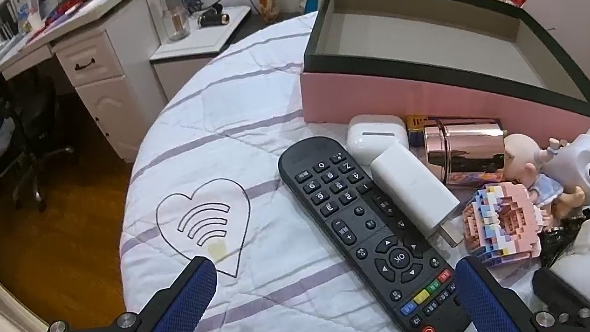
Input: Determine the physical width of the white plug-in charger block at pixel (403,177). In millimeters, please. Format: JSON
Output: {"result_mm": 25}
